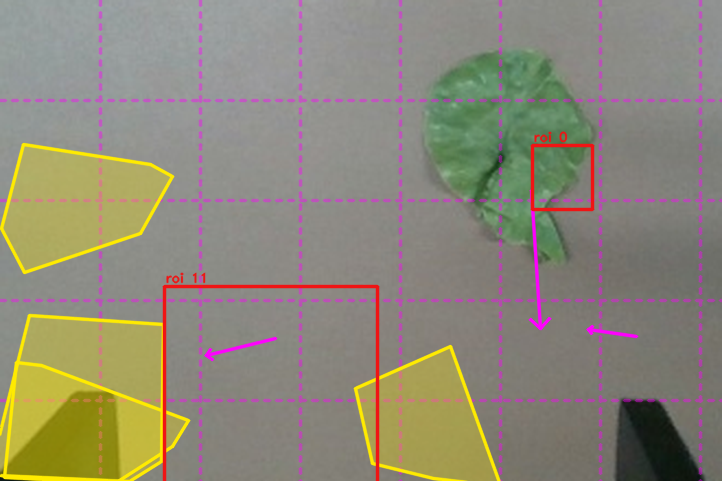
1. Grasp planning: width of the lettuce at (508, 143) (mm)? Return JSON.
{"result_mm": 110}
